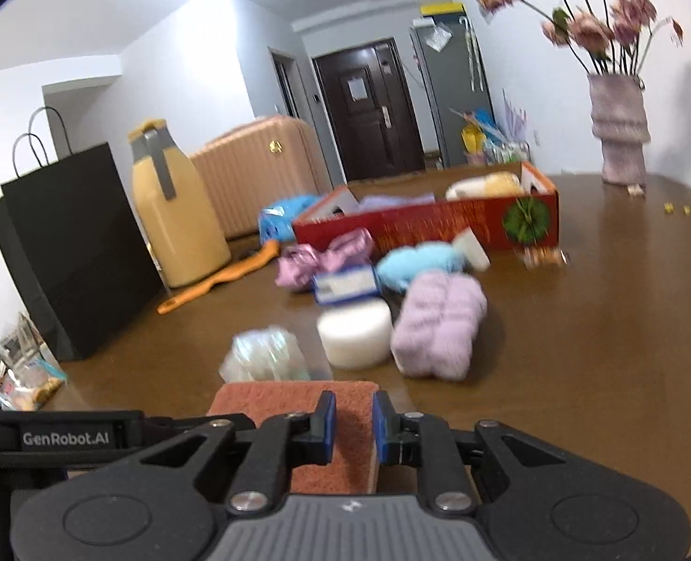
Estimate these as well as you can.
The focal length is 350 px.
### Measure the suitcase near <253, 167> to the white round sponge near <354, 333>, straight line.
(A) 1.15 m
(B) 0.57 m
B

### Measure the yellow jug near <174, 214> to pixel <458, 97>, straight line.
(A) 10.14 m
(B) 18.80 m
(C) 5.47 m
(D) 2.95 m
D

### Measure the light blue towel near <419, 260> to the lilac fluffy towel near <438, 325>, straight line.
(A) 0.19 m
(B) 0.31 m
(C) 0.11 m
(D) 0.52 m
C

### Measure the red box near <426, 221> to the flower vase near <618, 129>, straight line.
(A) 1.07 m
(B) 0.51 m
B

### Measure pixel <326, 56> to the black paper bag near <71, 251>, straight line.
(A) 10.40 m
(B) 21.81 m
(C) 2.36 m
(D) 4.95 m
D

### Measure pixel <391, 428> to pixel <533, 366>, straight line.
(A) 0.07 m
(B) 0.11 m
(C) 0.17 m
C

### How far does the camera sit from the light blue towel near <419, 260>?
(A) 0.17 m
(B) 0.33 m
B

